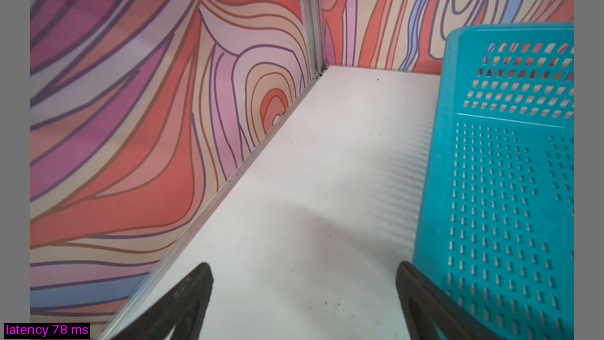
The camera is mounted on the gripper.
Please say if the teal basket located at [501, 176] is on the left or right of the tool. Right
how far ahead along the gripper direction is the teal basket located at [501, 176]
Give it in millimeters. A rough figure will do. 133 mm
